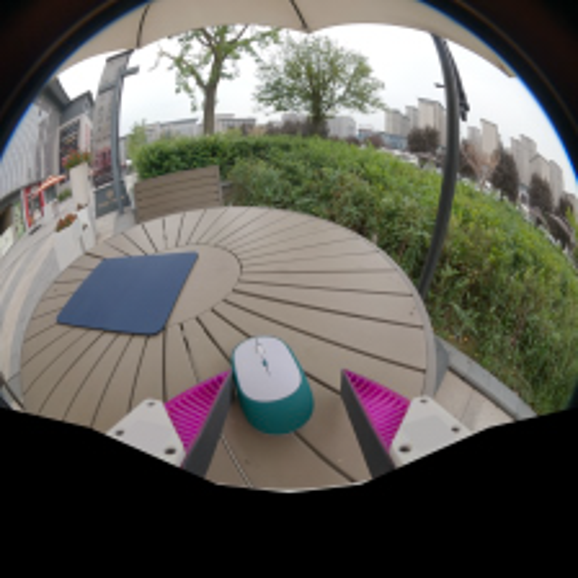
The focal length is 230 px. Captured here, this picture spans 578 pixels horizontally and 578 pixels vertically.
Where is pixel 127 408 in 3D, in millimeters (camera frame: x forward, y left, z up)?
(151, 158, -118)

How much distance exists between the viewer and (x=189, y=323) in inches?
10.04

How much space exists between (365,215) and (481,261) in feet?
3.328

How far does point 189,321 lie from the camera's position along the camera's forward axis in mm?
259

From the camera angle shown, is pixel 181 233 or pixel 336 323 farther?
pixel 181 233

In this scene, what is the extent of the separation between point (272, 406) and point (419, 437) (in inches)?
4.03

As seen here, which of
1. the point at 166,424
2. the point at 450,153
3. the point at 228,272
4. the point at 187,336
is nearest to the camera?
the point at 166,424

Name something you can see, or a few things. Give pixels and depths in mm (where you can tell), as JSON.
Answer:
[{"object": "green hedge", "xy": [388, 194]}, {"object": "round wooden slatted table", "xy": [310, 285], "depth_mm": 329}, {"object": "wooden bench", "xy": [181, 189], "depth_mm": 972}, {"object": "vertical pole", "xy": [447, 156], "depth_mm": 474}, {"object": "dark blue mouse mat", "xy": [130, 292], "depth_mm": 292}]

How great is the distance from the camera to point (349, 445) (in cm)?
14.7

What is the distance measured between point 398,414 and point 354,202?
1.901 meters

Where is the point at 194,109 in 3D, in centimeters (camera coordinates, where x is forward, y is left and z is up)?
(358.0, 218.4, 412.3)

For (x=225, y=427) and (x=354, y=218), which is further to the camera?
(x=354, y=218)

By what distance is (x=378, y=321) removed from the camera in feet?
0.883

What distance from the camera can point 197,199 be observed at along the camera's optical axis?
40.09 inches

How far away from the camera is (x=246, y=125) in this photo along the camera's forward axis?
429.6cm

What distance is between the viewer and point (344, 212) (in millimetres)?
1799

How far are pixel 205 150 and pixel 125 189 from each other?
7.985ft

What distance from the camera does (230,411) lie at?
17.2 centimetres
